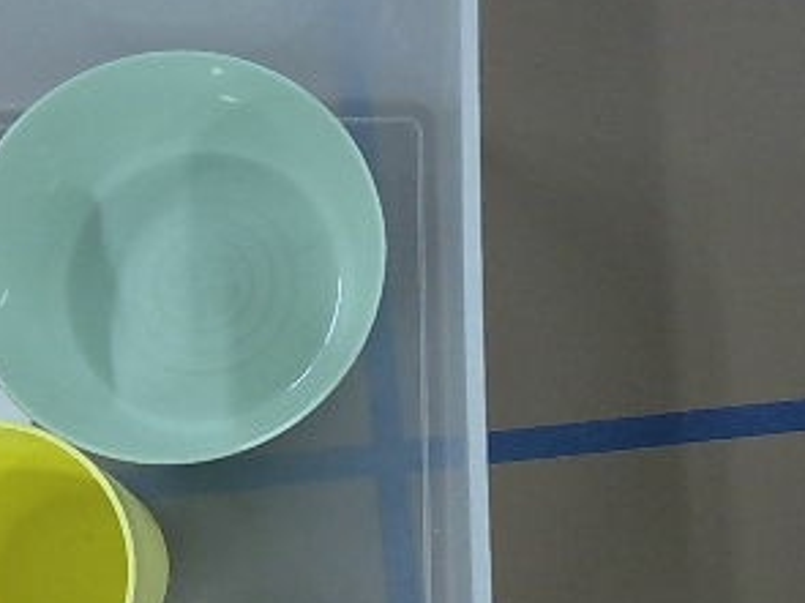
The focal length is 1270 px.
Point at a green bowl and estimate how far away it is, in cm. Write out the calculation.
Location: (176, 222)
Opposite edges: (171, 53), (171, 462)
Size in pixels = 462 - 53 = 409 px
Actual size ~ 12.1 cm
Depth = focal length * actual size / size in pixels = 1270 * 12.1 / 409 = 37.6 cm
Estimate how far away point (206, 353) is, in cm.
39.7
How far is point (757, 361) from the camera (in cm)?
40.1
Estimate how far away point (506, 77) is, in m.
0.416
